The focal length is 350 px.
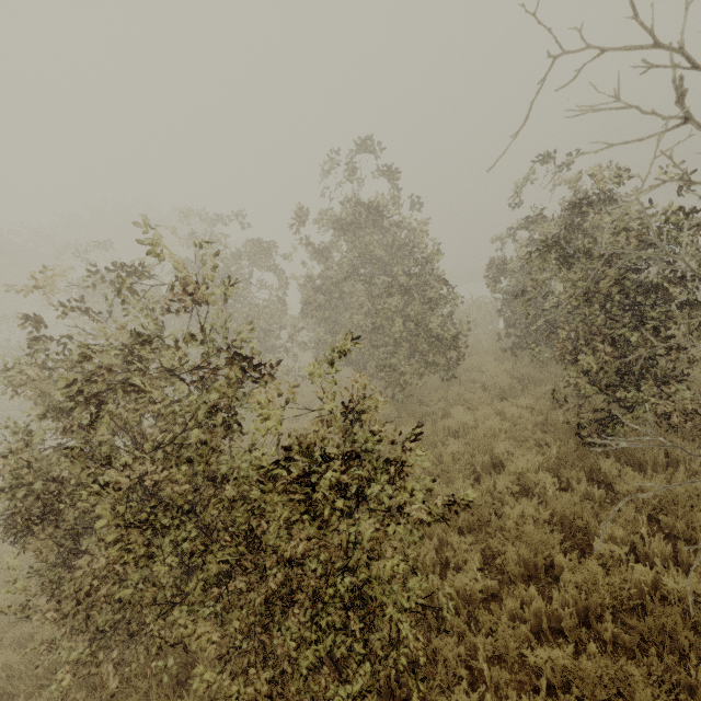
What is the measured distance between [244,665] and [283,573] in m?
0.89

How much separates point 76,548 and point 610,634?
18.8 feet

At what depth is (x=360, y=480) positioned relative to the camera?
244 centimetres

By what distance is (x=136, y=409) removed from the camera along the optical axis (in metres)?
3.46

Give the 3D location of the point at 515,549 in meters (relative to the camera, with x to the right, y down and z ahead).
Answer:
(2.13, 2.57, 4.53)

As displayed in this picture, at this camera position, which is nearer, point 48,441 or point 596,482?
point 596,482

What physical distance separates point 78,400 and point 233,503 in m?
1.72

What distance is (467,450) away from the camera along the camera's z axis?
704 centimetres

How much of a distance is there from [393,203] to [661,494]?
7977 millimetres

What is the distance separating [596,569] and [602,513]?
153cm

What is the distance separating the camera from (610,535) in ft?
14.8

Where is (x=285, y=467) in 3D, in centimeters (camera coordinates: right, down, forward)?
(-35, 62, 187)

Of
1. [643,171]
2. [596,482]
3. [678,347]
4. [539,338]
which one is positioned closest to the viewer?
[678,347]

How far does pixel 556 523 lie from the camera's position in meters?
4.66

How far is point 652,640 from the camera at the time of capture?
3.52m

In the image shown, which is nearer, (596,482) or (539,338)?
(596,482)

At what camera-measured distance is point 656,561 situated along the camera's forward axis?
388cm

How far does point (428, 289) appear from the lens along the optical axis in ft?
28.1

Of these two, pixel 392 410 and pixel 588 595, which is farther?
pixel 392 410

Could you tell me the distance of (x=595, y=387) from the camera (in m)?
5.78

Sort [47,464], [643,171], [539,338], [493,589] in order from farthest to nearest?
[643,171]
[539,338]
[493,589]
[47,464]
